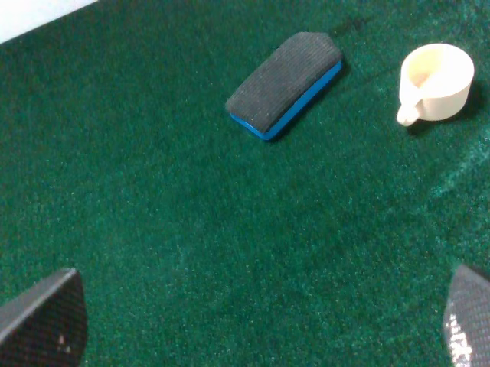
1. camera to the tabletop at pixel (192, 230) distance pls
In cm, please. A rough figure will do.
38
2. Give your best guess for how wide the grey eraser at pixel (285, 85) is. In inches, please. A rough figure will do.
2
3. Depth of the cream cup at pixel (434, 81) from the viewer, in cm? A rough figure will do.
39
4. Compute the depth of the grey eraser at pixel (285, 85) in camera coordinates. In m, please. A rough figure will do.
0.41
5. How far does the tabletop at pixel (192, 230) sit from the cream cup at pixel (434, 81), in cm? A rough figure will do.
24
